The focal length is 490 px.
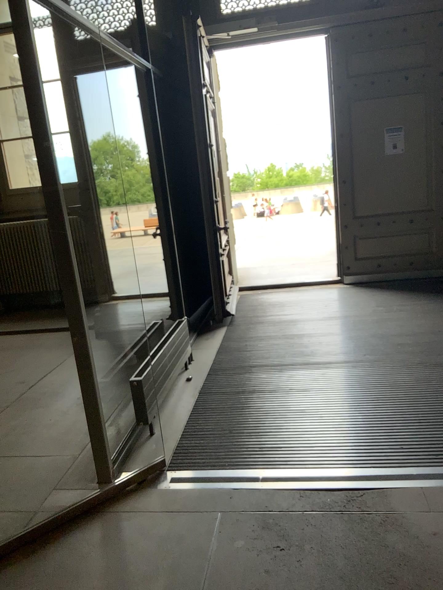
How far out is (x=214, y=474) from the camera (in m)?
2.46

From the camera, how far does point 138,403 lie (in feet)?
10.0

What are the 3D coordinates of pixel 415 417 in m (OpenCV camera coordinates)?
(1.10, 0.71, 2.81)

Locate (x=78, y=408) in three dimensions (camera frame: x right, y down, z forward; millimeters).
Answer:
(-1003, 800, 3432)

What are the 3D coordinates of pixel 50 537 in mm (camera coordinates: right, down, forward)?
(-754, 1072, 2164)

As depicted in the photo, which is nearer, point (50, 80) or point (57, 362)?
point (50, 80)

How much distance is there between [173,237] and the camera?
416 cm

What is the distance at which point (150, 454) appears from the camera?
2730 mm

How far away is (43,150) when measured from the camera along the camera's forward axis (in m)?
2.17

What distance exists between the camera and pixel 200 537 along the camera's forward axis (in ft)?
6.73

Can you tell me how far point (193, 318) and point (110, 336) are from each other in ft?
2.69

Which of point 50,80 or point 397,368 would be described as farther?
point 397,368

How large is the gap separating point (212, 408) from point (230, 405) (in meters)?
0.12

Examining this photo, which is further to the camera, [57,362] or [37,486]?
[57,362]

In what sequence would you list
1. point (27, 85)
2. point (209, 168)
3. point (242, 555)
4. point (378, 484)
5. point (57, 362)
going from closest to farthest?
1. point (242, 555)
2. point (27, 85)
3. point (378, 484)
4. point (57, 362)
5. point (209, 168)

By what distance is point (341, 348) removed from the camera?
3.99 metres

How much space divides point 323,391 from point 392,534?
1.33 meters

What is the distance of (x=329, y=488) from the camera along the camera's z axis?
2.27 m

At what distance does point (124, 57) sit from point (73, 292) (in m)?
1.74

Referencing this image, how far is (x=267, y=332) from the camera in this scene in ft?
15.1

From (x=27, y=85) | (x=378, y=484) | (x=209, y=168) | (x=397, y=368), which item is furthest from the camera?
(x=209, y=168)

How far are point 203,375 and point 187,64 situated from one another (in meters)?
2.74

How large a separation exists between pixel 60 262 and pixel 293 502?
5.00 feet
